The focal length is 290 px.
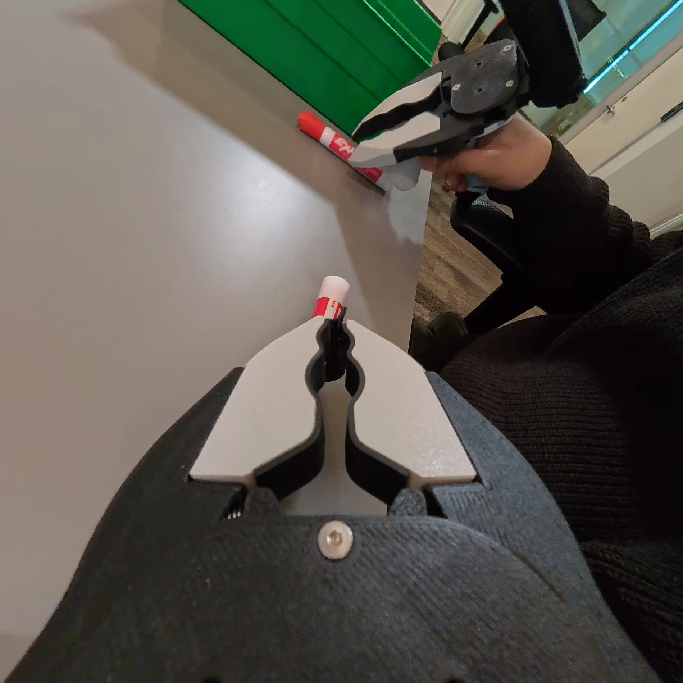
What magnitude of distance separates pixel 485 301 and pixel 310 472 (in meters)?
0.444

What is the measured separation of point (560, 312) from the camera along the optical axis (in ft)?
1.310

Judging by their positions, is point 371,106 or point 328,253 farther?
point 371,106

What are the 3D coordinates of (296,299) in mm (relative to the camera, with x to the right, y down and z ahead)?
(-33, -31, 215)

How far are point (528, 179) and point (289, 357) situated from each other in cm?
32.2

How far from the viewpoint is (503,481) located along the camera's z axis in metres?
0.063

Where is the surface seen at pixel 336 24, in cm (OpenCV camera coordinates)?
(-0.4, -30.2, 27.7)

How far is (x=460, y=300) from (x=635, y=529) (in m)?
1.702

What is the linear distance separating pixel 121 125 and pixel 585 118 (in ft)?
14.248

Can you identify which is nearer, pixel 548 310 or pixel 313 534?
pixel 313 534

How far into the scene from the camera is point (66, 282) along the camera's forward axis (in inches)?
5.71

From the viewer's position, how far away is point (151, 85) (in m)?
0.229

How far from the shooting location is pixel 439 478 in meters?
0.064

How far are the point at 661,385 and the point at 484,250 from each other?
22.8 centimetres

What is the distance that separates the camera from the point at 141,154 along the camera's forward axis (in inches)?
7.79

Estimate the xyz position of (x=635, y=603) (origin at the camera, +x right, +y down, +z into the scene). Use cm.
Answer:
(14.0, 12.5, 13.8)

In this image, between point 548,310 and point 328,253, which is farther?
point 548,310

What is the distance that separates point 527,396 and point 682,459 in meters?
0.086

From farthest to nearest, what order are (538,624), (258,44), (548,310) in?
(548,310)
(258,44)
(538,624)

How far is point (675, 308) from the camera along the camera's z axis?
0.604 feet

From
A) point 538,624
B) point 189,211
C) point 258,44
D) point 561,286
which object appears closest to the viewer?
point 538,624

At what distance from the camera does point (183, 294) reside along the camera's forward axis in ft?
0.569

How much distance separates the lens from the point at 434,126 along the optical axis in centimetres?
24.2
